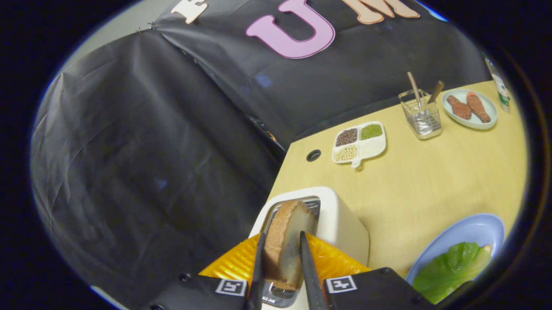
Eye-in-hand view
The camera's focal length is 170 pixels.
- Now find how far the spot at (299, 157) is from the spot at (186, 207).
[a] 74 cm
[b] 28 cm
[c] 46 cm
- c
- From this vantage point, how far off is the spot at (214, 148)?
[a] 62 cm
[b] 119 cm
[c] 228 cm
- a
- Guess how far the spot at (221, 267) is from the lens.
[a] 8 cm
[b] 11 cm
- a
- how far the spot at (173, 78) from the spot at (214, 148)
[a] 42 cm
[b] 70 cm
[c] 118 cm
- a
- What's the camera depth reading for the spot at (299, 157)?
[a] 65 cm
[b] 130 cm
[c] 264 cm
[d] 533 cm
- a
